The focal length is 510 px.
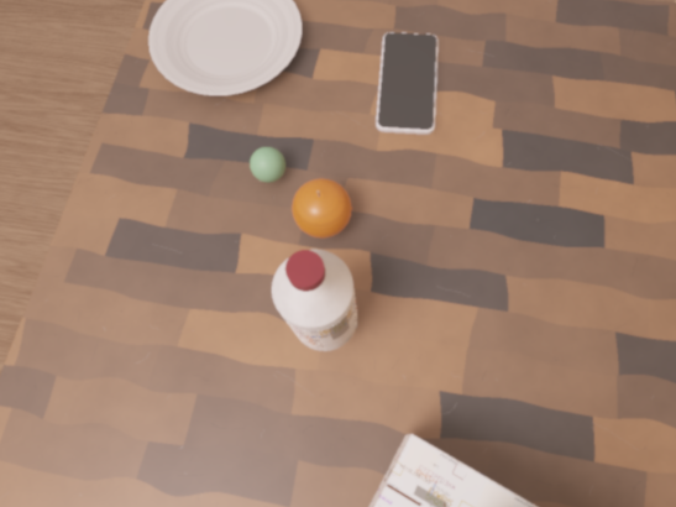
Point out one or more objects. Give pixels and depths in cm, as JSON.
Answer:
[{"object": "bottle", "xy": [316, 298], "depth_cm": 40.7}, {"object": "ball", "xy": [267, 165], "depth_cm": 57.4}]

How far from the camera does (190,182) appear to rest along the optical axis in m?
0.616

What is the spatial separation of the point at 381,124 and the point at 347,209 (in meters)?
0.138

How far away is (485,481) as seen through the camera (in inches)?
15.53

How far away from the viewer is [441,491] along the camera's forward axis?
0.394 meters

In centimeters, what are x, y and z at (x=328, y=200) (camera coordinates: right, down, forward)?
(-0.9, -5.5, 53.0)

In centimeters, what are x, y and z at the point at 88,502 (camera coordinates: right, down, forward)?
(-23.9, 23.9, 50.0)

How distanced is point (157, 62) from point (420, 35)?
334mm

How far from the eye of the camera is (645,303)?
20.69 inches

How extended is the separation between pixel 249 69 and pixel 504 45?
0.331 m

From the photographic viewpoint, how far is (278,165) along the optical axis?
0.580 metres

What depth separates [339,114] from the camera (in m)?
0.635

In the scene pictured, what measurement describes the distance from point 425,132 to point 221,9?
329 millimetres

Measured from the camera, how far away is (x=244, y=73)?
659 mm

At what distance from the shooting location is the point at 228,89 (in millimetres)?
638
